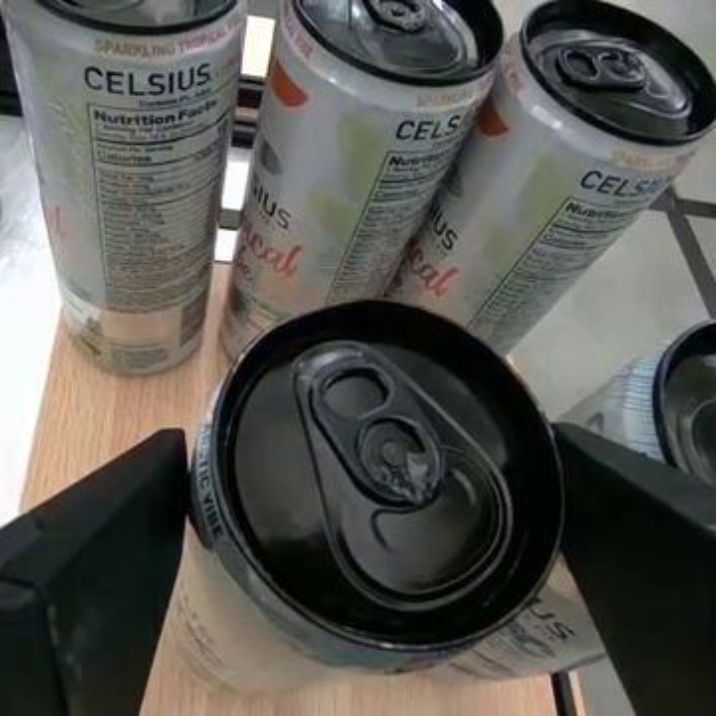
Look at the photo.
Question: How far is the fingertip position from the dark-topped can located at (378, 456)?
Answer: 10 mm in a straight line.

